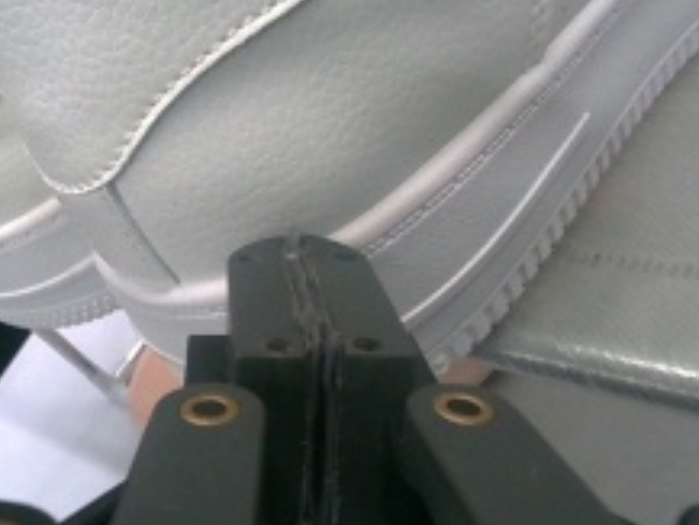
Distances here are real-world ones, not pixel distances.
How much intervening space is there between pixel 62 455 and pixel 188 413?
423 millimetres

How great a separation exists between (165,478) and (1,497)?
458mm

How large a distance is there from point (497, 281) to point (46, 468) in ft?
1.320

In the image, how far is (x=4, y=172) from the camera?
0.522 feet

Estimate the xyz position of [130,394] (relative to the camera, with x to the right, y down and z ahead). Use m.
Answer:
(-0.128, 0.077, 0.395)

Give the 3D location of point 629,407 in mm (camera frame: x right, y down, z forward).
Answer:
(115, 61, 318)

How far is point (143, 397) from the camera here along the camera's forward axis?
15.28 inches

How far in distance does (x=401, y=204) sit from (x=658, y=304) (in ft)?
0.173

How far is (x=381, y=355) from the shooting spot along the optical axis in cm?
8.0

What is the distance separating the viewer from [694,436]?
301 mm

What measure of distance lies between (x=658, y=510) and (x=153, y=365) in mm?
257

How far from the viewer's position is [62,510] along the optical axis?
16.15 inches

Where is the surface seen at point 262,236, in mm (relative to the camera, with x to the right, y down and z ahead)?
(-15, -4, 118)

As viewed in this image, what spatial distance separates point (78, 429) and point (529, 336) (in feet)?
1.294

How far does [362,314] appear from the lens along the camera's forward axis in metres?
0.088

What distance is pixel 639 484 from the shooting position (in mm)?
297

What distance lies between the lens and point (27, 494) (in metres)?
0.432

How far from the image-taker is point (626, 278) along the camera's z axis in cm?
14.4
